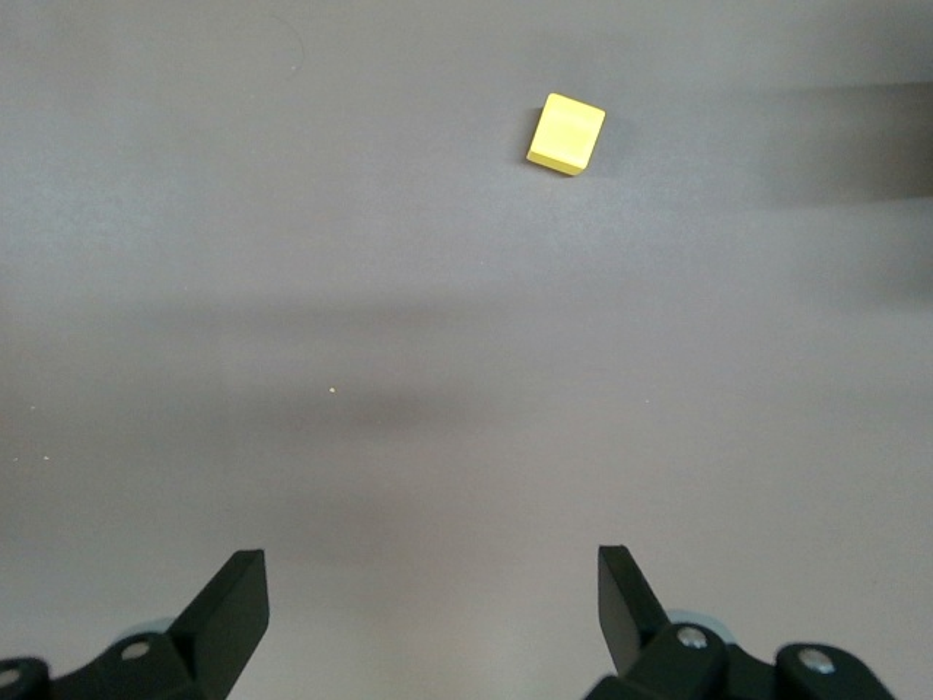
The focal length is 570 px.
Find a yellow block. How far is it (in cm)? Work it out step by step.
Location: (569, 127)
Opposite edges: (538, 125), (593, 145)
Span in pixels = sqrt((593 - 538)^2 + (145 - 125)^2) = 59 px
Real span ≈ 4.8 cm
Distance = focal length * real span / span in pixels = 570 * 4.8 / 59 = 46.4 cm
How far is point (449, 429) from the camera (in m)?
0.56
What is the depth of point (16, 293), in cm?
54.6
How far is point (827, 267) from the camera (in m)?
0.52
